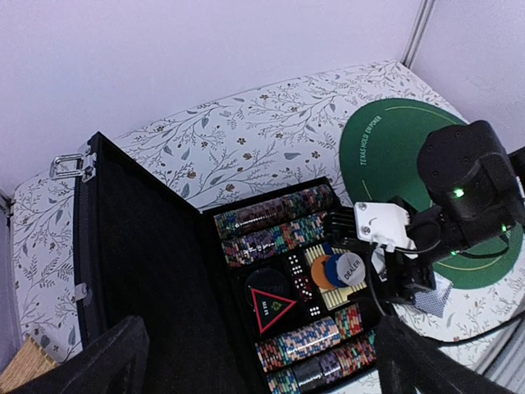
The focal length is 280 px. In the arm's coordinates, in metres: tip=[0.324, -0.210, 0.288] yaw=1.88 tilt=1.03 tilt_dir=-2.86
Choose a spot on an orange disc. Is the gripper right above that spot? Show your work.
Orange disc: at (320, 278)
Going straight down, the gripper lands at: (252, 351)
Gap right in the image ~ 0.090 m
Gap up in the image ~ 0.094 m
Image right, in the arm's axes = (cos(yaw), sin(yaw)) = (cos(1.88), sin(1.88)) = (-0.304, 0.953)
Image up, in the arm's axes = (-sin(yaw), cos(yaw)) = (-0.953, -0.304)
Move = gap right * image right + gap up * image up = 0.090 * (-0.304, 0.953) + 0.094 * (-0.953, -0.304) = (-0.117, 0.057) m
New position = tip + move = (0.324, -0.210) + (-0.117, 0.057) = (0.207, -0.153) m
Distance to move = sqrt((-0.117)**2 + 0.057**2) = 0.130 m
Lined up (within 0.02 m)? 0.130 >= 0.02, so no
